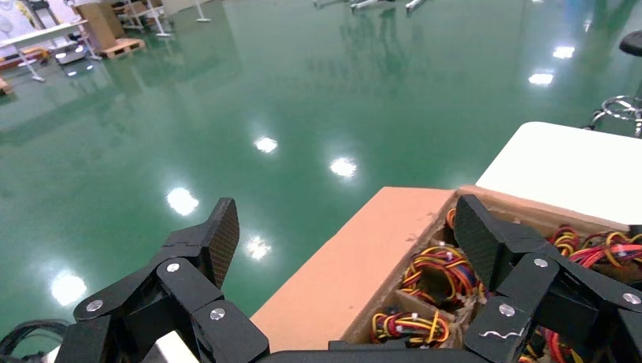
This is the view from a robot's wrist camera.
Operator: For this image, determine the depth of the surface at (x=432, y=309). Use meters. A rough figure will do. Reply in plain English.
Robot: It's about 0.4 m away.
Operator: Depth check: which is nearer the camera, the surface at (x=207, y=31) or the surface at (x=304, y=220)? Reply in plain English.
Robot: The surface at (x=304, y=220) is closer.
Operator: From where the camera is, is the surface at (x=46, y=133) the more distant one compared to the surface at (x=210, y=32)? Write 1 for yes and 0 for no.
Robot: 0
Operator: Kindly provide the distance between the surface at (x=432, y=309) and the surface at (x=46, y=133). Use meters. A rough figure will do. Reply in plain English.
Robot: 3.8 m
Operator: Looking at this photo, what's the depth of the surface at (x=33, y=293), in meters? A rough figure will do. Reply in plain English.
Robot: The surface at (x=33, y=293) sits about 1.8 m away.
